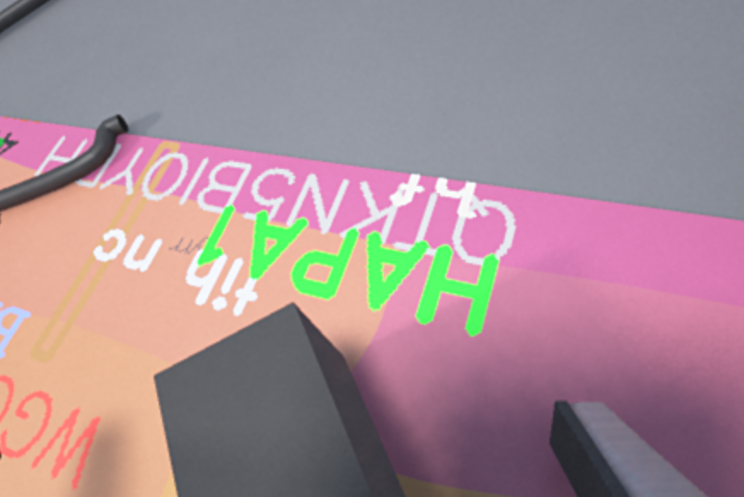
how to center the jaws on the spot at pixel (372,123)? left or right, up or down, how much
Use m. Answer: 0.017 metres right, then 0.040 metres up
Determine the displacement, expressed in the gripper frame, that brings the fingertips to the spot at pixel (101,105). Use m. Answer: 0.067 metres left, then 0.042 metres up, then 0.101 metres forward
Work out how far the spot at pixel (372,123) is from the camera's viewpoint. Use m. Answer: about 0.127 metres
